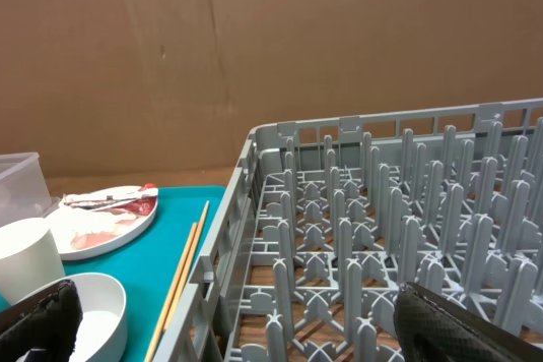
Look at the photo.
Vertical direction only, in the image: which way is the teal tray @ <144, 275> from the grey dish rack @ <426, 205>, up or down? down
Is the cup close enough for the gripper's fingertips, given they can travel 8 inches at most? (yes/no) no
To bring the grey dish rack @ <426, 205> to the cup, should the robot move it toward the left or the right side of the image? left
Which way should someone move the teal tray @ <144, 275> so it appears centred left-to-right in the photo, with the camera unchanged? right
